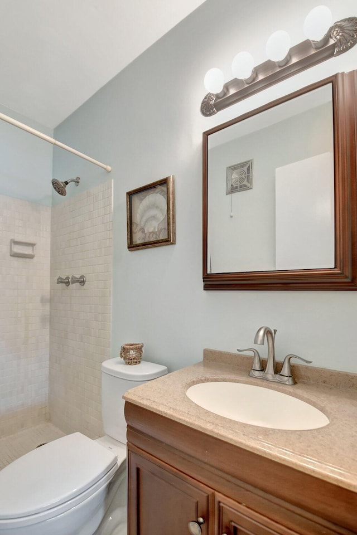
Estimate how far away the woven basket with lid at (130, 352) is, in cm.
145.7
